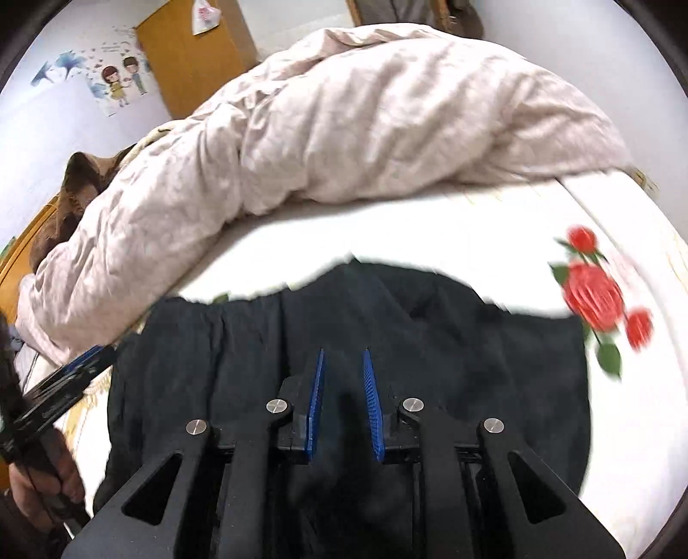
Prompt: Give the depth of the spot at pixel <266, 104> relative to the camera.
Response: 34.0 cm.

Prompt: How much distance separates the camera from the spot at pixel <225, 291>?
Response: 37.9 cm.

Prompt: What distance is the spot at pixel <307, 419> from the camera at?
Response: 7.1 cm.

